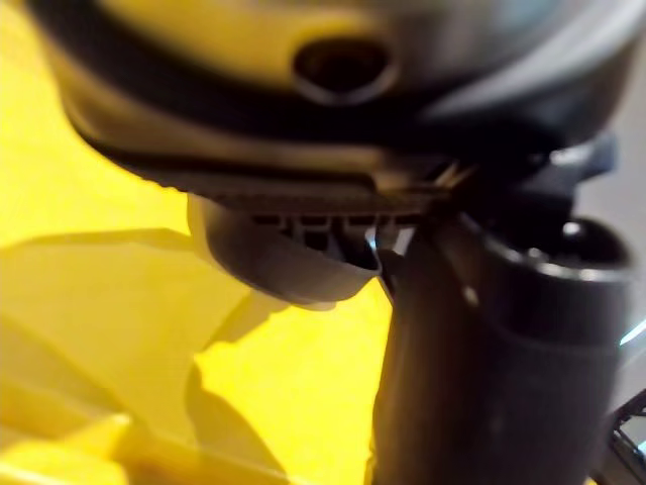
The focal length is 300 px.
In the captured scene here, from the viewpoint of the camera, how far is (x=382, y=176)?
53mm

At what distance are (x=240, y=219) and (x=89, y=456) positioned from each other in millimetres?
83

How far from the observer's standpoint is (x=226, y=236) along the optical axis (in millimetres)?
127

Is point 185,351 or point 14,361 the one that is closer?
point 14,361

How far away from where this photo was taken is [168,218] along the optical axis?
7.01 inches

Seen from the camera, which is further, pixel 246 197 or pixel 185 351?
pixel 185 351

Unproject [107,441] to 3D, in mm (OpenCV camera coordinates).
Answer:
(-56, 44, 73)

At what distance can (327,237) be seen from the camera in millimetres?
136

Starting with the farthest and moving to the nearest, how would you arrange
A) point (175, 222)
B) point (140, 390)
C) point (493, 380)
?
1. point (175, 222)
2. point (140, 390)
3. point (493, 380)

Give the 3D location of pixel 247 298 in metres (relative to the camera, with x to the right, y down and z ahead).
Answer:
(-0.052, 0.023, 0.178)

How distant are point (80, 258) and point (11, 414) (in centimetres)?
7.7

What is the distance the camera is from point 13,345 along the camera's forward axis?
96 mm

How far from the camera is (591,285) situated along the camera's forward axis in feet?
0.123

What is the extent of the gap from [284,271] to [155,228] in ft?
0.278

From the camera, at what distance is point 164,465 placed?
0.246ft

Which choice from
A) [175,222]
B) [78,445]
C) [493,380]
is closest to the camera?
[493,380]

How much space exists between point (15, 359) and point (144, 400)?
0.041 meters

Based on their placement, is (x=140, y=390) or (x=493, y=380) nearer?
(x=493, y=380)

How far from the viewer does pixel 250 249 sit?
12.9cm

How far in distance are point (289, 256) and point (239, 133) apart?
0.283ft

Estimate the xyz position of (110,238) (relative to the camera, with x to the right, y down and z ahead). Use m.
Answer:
(-0.107, -0.010, 0.143)

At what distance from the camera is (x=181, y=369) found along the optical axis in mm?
124

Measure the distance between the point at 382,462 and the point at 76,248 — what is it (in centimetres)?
14.5
